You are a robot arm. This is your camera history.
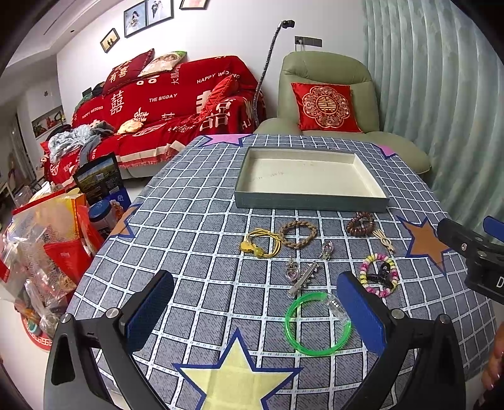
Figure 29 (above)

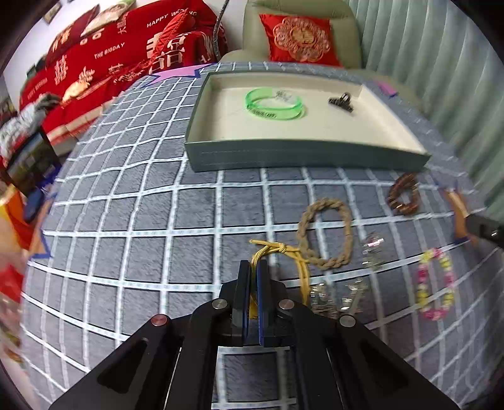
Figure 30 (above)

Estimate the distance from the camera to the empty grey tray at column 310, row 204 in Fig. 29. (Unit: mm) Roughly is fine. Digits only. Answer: 322
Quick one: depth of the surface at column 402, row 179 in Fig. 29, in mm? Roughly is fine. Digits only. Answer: 421
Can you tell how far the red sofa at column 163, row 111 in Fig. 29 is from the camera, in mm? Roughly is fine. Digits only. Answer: 1444
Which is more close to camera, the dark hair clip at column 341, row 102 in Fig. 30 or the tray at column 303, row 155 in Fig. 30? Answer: tray
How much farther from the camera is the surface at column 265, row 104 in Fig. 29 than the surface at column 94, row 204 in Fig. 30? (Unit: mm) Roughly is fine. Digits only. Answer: 1402
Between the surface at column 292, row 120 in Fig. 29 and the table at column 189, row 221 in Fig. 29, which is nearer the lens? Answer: table at column 189, row 221 in Fig. 29
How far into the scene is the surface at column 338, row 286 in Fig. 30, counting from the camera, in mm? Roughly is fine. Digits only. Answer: 119
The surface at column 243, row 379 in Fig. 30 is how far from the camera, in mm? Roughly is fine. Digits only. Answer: 87
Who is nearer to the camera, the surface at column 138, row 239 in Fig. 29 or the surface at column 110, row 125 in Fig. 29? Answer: surface at column 138, row 239 in Fig. 29
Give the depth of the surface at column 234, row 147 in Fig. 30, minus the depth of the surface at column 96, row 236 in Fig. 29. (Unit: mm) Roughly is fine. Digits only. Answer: -274
